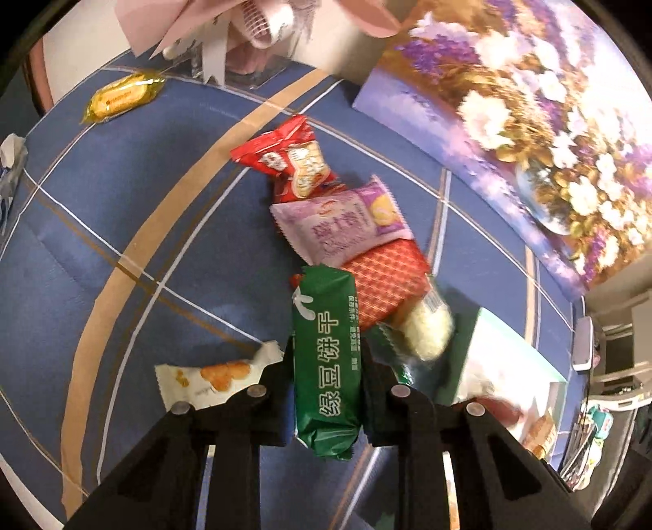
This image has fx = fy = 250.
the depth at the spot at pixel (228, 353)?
It's 15 centimetres away.
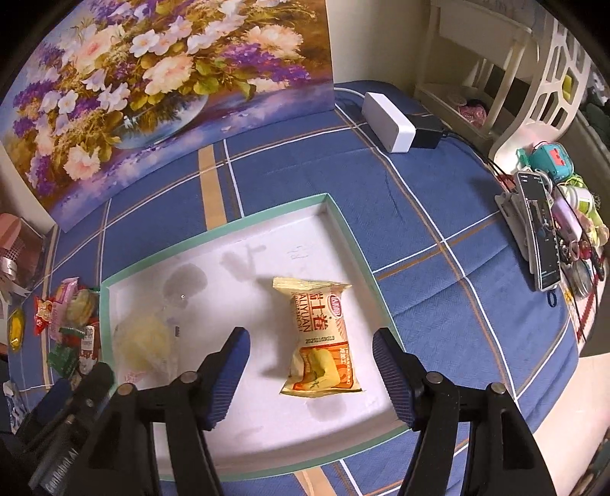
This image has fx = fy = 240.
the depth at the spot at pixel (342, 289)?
It's 19 centimetres away.
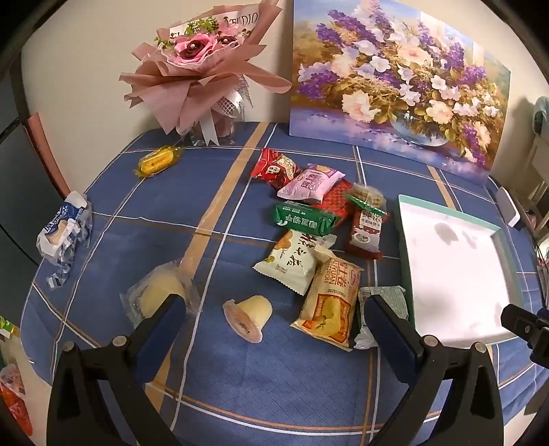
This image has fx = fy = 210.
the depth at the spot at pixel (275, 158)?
It's 31 centimetres away.
